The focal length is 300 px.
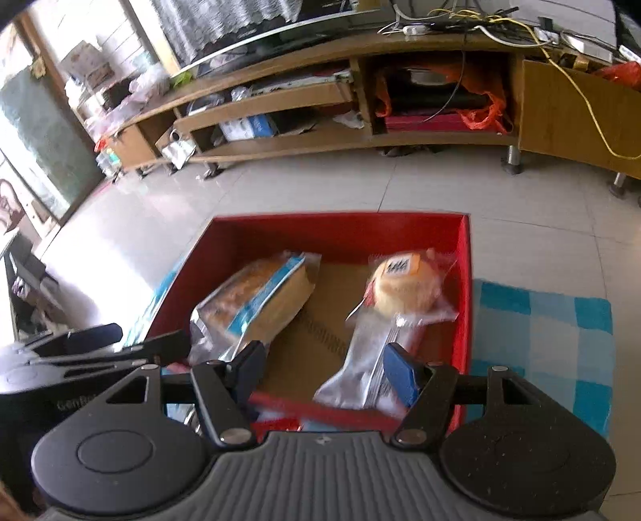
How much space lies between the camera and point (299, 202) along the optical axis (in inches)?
33.66

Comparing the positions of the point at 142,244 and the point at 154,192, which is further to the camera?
the point at 154,192

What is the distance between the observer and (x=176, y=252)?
2.995 ft

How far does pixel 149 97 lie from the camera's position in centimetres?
100.4

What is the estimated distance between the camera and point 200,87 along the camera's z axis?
2.622 ft

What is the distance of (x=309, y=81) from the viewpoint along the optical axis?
64.2 cm

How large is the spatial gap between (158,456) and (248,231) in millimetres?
309

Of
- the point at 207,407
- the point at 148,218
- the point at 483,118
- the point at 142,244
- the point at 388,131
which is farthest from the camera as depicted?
the point at 148,218

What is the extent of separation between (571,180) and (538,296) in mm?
691

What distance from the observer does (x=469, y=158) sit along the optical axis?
762 mm

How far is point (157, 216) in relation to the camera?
3.687 feet

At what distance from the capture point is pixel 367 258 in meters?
0.310

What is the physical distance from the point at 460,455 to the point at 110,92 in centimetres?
193.0

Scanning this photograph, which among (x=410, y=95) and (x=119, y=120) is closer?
(x=410, y=95)

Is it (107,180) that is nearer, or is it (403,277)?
(403,277)

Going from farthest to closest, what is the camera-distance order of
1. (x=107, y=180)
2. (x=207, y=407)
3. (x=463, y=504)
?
(x=107, y=180) > (x=207, y=407) > (x=463, y=504)

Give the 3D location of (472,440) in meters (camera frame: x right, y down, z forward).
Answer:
(0.032, 0.034, 0.051)

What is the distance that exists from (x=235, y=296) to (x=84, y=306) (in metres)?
1.164

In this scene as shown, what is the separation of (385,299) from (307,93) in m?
0.645

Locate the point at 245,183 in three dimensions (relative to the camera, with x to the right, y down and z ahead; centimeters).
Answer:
(-27.9, -34.3, 101.7)

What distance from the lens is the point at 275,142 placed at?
89.6cm

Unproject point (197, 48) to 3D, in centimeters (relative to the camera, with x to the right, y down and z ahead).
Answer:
(-46.7, -85.6, 79.0)

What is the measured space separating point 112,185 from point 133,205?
2.506 ft
